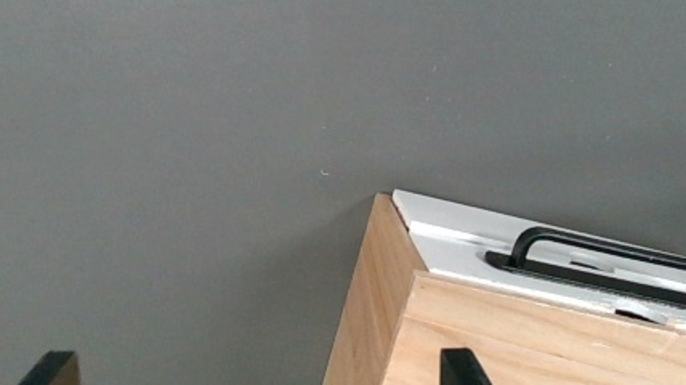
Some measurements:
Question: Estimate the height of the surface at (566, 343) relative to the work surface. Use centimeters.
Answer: 21.0 cm

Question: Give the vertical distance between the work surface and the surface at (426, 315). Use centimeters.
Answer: 20.8 cm

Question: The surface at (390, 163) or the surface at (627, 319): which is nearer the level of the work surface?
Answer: The surface at (390, 163)

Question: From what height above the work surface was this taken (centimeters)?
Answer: 60.0 cm

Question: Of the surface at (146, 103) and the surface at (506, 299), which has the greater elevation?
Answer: The surface at (506, 299)

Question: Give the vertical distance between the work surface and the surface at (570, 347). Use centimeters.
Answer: 21.0 cm

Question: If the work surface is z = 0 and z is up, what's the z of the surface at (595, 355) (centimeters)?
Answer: 20.9 cm

